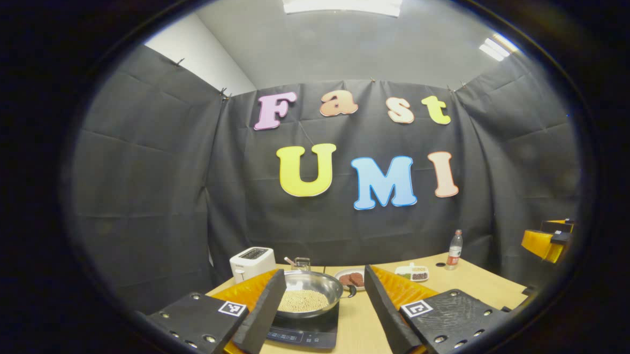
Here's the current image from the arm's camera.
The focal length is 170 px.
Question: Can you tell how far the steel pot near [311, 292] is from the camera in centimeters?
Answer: 50.3cm

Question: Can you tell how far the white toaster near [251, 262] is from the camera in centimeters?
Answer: 57.6cm

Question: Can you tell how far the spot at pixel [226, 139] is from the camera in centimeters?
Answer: 111.2cm

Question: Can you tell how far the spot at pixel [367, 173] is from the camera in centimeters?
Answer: 94.3cm

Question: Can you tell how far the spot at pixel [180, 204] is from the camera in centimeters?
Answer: 78.4cm

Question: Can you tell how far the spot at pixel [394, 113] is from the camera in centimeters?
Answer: 100.4cm

